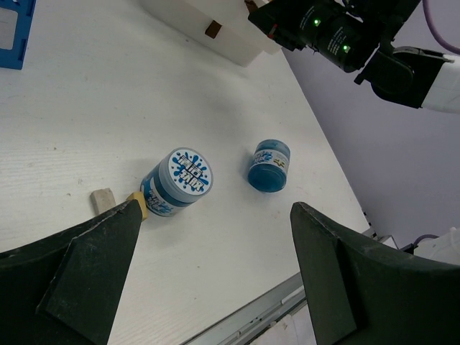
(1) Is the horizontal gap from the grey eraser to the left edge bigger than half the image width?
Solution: No
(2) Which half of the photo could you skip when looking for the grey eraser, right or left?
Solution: Right
